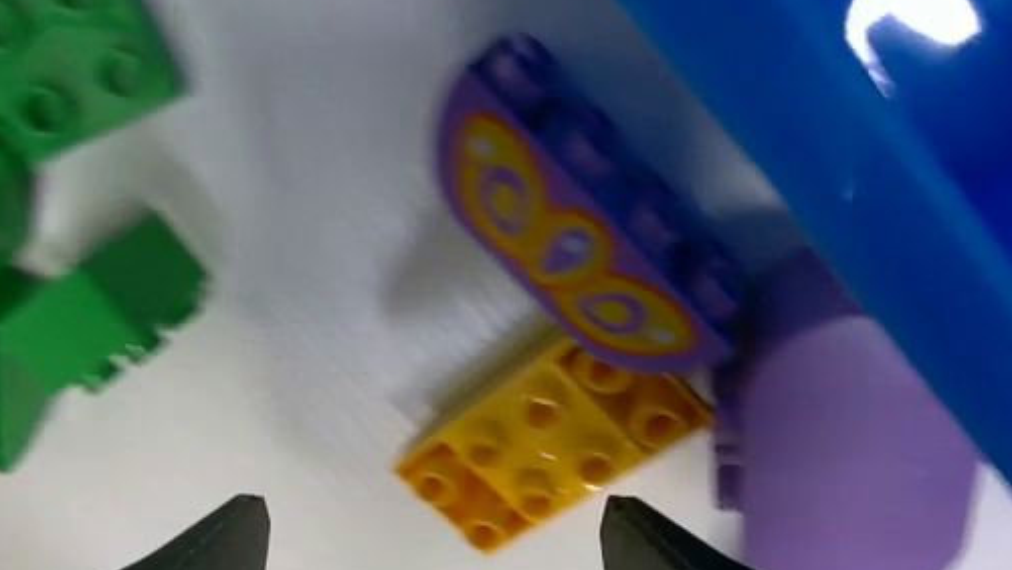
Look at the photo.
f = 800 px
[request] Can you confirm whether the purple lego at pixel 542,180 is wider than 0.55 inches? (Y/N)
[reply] Y
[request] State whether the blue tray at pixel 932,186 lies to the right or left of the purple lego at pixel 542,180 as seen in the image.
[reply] right
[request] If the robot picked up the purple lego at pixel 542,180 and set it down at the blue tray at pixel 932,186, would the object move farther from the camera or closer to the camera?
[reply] closer
